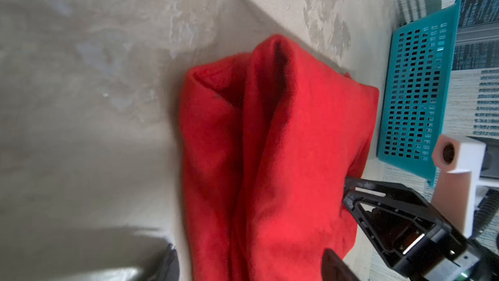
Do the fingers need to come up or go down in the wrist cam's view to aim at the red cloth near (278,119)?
up
